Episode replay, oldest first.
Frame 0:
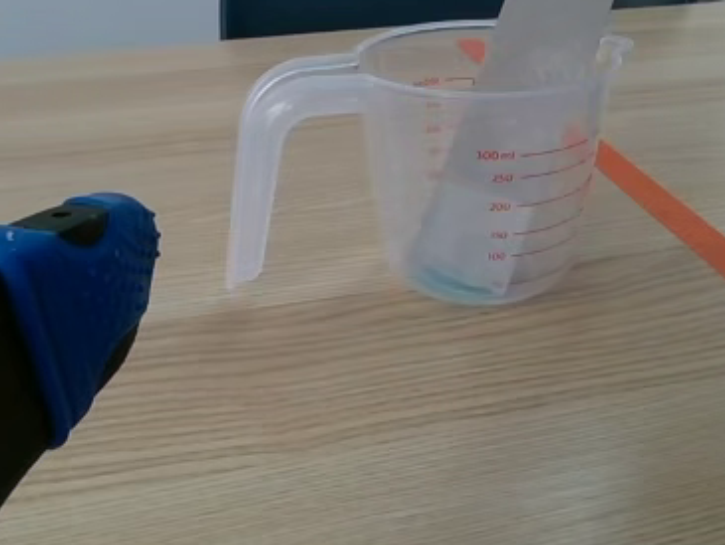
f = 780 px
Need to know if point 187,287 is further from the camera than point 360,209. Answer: No.
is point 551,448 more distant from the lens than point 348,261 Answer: No.
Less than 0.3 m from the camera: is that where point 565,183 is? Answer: Yes.
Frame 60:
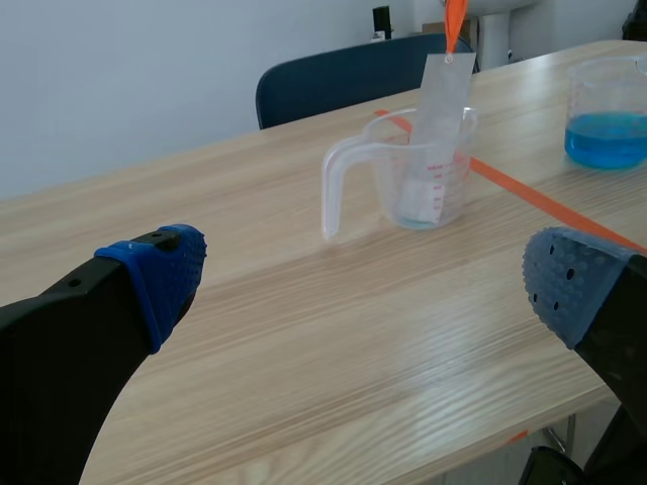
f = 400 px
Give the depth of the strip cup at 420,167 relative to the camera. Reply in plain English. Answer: From the lens, the strip cup at 420,167 is about 0.305 m away.
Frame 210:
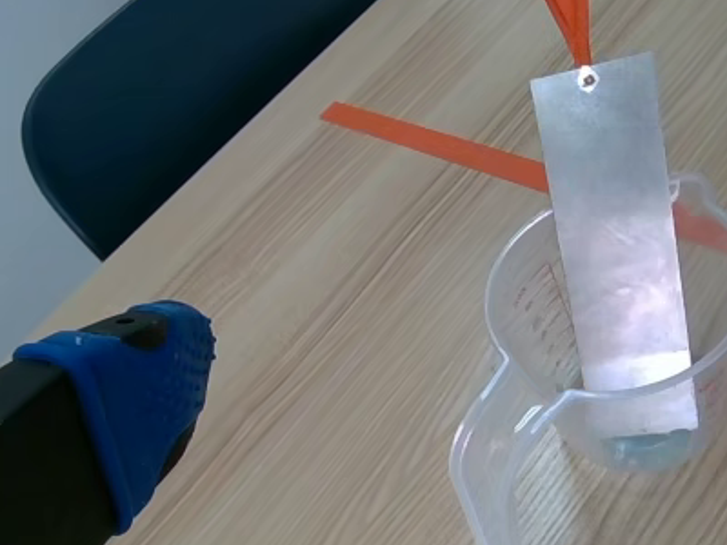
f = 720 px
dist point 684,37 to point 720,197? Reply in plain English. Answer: As the crow flies, point 684,37 to point 720,197 is 0.143 m.
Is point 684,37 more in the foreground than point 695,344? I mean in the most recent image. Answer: No.
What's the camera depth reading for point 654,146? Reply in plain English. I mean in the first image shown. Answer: Point 654,146 appears at a camera distance of 0.412 m.
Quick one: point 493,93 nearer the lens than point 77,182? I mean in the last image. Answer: Yes.
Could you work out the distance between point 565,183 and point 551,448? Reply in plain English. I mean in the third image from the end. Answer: The distance of point 565,183 from point 551,448 is about 0.088 m.
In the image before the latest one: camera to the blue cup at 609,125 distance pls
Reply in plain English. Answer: The blue cup at 609,125 lies at roughly 0.368 m from the camera.
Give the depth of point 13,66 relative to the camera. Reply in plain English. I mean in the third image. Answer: The camera depth at point 13,66 is 1.291 m.
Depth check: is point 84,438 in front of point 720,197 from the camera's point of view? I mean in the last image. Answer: Yes.
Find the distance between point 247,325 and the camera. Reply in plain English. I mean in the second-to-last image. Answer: Point 247,325 has a depth from the camera of 0.293 m.
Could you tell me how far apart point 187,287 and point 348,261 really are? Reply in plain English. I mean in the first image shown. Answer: Point 187,287 and point 348,261 sit about 0.064 m from each other.
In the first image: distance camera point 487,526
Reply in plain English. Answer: The photo places point 487,526 at a depth of 0.202 m.
